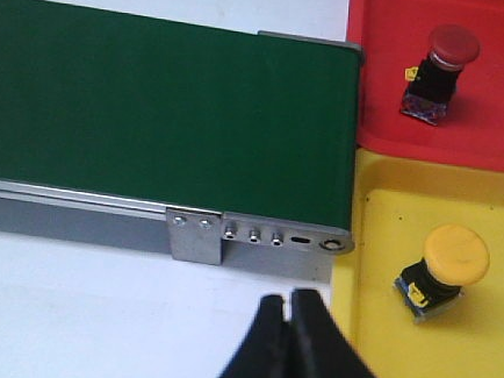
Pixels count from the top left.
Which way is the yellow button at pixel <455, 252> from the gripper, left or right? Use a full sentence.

In this image, the yellow button at pixel <455, 252> sits on the gripper's right.

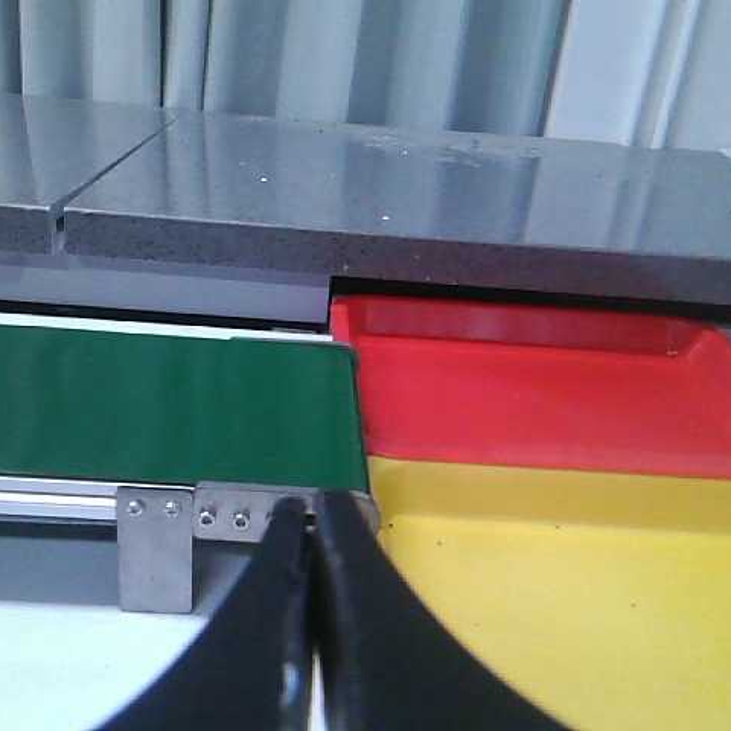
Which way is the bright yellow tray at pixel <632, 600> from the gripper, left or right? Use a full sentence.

In this image, the bright yellow tray at pixel <632, 600> sits on the gripper's right.

